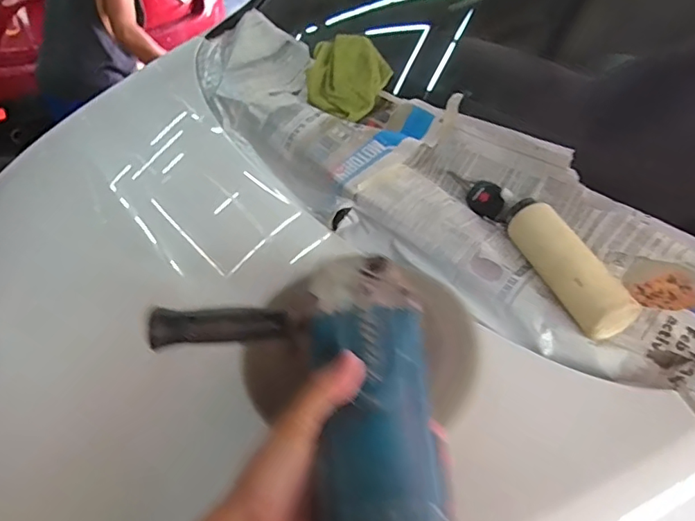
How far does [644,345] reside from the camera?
505 mm

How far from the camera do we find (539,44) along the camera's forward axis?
6.614 ft

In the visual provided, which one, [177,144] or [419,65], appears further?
[177,144]

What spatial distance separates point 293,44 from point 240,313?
0.793 meters

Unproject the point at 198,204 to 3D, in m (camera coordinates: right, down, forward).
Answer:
(-0.640, -0.240, 2.239)

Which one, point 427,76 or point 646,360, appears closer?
point 646,360

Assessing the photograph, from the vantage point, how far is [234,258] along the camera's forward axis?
2.311 meters

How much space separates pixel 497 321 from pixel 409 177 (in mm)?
227

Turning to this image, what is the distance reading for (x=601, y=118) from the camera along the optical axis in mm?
868

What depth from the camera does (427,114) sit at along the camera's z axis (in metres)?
0.728

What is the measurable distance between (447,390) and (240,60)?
86.1cm

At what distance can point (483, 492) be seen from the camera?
46.3 centimetres

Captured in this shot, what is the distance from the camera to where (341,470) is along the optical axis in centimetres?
30.8

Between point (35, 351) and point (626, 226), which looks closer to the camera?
point (626, 226)

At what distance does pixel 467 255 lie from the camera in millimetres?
574

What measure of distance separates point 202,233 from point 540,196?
188.6cm

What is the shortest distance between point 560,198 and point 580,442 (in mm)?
269

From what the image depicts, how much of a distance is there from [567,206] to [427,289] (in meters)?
0.208

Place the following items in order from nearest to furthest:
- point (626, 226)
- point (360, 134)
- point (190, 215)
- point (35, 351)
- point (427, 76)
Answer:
point (626, 226), point (360, 134), point (35, 351), point (427, 76), point (190, 215)

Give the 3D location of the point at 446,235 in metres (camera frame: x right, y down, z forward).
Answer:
(0.113, -0.028, 0.595)

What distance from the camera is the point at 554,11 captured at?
1.962 metres

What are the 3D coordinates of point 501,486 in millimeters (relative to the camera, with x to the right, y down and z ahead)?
(137, 201, 463)

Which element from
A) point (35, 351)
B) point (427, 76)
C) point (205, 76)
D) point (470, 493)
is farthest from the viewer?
point (427, 76)
